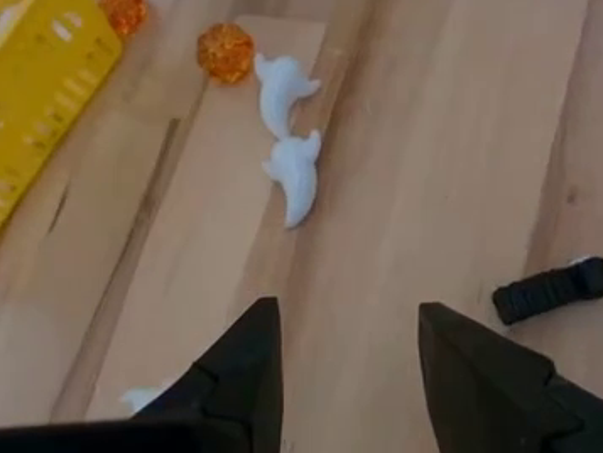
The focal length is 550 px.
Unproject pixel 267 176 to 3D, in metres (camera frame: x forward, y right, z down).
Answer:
(0.207, -0.012, -0.019)

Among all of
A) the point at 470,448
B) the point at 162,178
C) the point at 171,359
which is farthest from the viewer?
the point at 162,178

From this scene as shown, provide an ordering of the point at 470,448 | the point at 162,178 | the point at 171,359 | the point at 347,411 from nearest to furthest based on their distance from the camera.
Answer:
1. the point at 470,448
2. the point at 347,411
3. the point at 171,359
4. the point at 162,178

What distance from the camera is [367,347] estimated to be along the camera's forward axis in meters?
0.179

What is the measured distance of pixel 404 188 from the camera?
0.189 meters

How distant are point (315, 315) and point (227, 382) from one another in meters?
0.119

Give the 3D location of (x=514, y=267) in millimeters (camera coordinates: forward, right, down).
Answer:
(171, 68, 13)

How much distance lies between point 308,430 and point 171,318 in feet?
0.213

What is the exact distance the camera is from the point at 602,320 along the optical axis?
159mm

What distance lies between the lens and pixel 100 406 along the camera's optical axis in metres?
0.203

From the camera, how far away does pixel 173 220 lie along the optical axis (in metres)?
0.214

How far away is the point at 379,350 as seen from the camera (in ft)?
0.582

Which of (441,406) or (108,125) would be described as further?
(108,125)

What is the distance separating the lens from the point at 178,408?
6.2 cm

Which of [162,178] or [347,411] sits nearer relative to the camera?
[347,411]

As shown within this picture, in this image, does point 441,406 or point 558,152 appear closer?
point 441,406

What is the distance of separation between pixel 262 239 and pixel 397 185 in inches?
2.06

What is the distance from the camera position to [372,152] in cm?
19.6

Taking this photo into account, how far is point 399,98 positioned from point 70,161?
0.463 ft

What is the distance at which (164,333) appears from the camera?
20.3 centimetres

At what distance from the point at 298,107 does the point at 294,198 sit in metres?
0.040

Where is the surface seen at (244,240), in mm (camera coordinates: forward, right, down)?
(203, -21, 5)

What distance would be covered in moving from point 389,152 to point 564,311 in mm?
78
